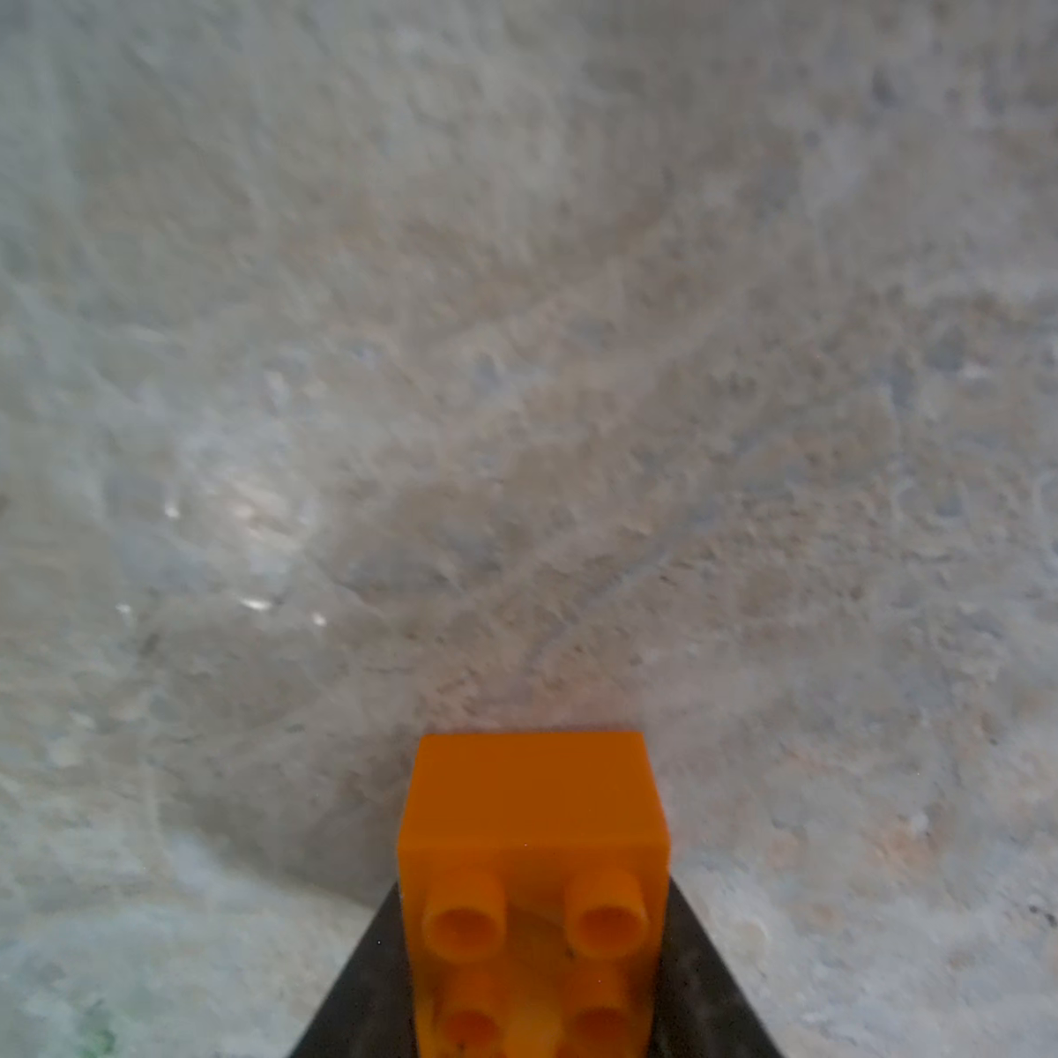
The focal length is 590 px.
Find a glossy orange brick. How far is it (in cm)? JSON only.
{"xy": [533, 850], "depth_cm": 6.7}
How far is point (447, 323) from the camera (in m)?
0.06
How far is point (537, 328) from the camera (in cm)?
6.4
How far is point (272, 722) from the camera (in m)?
0.08
